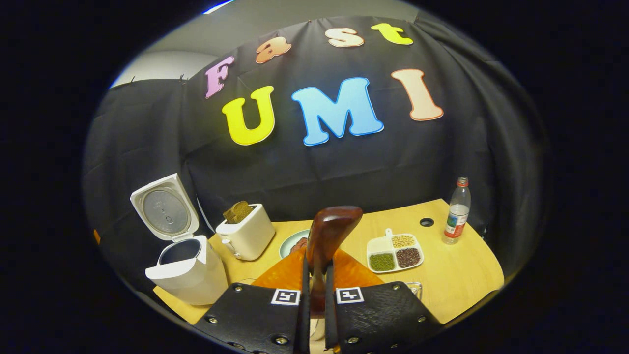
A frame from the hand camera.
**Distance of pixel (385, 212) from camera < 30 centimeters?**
No.

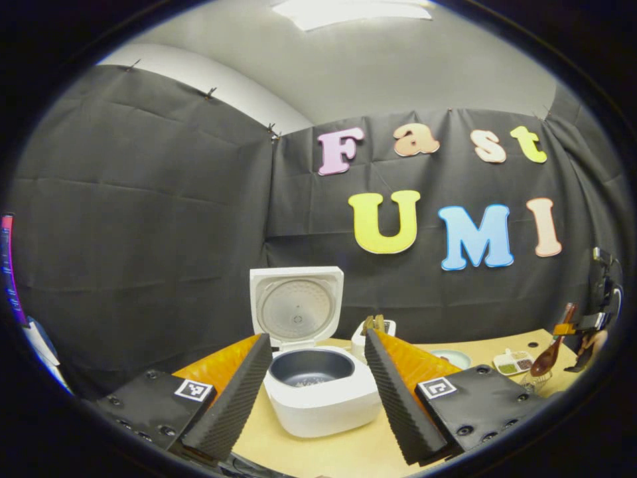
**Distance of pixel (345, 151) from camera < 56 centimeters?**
No.

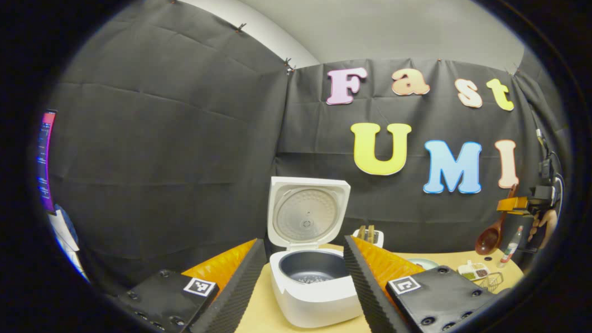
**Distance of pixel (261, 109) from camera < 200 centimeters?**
Yes.

